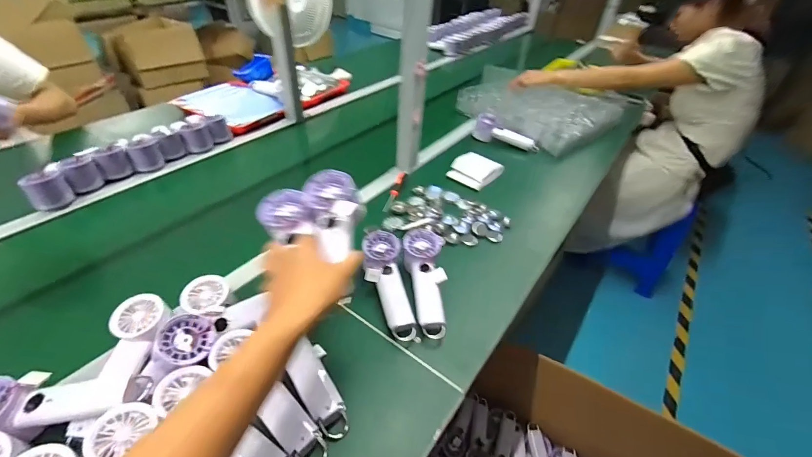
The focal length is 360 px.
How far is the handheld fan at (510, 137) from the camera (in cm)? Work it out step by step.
Edge pixels: (473, 128), (538, 149)
Actual size ~ 20.3 cm
Size in pixels = sqrt((538 - 473)**2 + (149 - 128)**2) = 68 px
Distance = focal length * actual size / size in pixels = 360 * 20.3 / 68 = 107.5 cm
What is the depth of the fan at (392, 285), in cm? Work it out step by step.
Edge pixels: (377, 228), (399, 341)
Actual size ~ 19.3 cm
Size in pixels = sqrt((399 - 377)**2 + (341 - 228)**2) = 115 px
Distance = focal length * actual size / size in pixels = 360 * 19.3 / 115 = 60.4 cm
